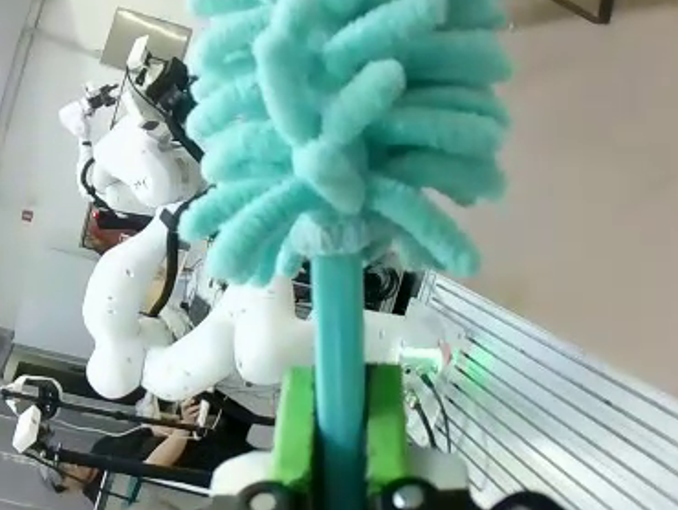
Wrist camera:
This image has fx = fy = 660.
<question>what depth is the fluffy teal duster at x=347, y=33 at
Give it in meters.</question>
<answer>0.105 m.</answer>
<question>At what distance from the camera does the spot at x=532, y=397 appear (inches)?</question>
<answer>37.7 in.</answer>
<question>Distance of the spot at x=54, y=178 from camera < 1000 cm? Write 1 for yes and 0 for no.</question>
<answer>1</answer>
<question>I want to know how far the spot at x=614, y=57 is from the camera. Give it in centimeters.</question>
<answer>75.0 cm.</answer>
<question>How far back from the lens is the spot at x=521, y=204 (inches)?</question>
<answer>34.7 in.</answer>
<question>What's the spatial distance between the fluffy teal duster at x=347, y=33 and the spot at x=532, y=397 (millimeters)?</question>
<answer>936 mm.</answer>
